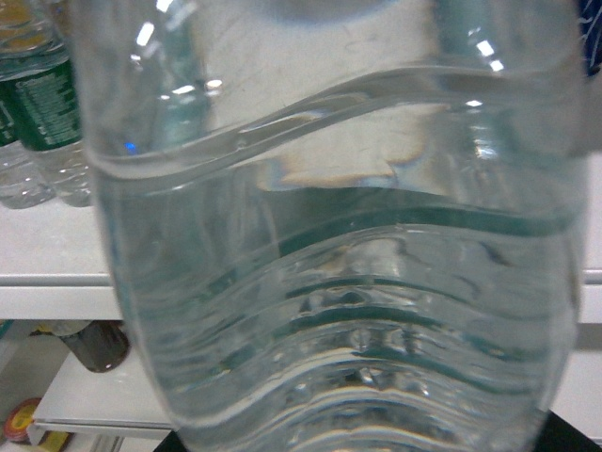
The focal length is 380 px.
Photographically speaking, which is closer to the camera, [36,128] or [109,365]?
[36,128]

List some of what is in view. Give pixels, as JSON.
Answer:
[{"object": "clear ribbed water bottle", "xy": [339, 283]}]

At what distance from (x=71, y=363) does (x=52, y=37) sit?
1.605 feet

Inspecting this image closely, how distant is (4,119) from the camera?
29.7 cm

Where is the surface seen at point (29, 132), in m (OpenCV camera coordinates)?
(-0.212, -0.077, 0.284)

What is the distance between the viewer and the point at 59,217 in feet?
1.118

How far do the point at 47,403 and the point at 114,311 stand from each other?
15.02 inches

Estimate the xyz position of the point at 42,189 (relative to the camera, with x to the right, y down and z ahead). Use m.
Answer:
(-0.248, -0.041, 0.350)

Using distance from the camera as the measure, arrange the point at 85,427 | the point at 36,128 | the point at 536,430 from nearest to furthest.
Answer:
the point at 536,430, the point at 36,128, the point at 85,427

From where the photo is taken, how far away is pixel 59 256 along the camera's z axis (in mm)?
300

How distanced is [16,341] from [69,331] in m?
0.140

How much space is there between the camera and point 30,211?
352 mm

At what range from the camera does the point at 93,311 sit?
28.4 cm

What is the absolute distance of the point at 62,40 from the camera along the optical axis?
0.267 metres

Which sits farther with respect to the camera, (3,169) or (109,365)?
(109,365)

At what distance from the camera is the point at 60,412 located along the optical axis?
516 millimetres

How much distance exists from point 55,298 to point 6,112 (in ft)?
0.471

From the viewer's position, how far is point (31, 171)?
33.5cm
